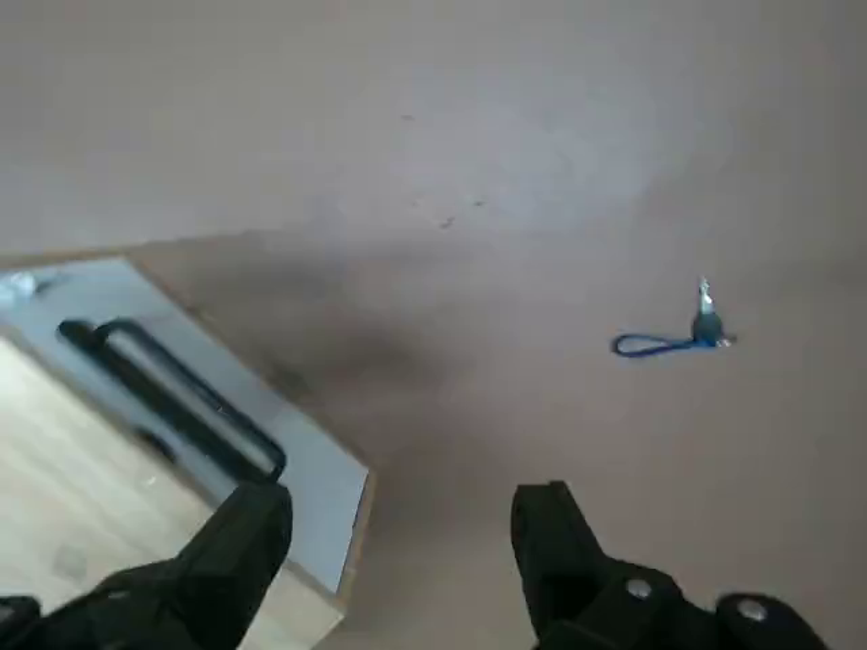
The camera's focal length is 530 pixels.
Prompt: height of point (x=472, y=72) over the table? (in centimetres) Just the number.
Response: 0.0

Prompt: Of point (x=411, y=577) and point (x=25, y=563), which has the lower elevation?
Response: point (x=411, y=577)

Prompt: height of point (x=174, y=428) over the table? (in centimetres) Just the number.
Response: 16.9

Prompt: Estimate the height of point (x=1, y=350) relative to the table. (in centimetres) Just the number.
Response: 20.8

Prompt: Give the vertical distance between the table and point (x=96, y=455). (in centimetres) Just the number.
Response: 20.9

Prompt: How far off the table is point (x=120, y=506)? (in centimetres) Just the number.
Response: 21.0

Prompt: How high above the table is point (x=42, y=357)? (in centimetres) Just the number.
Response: 19.8

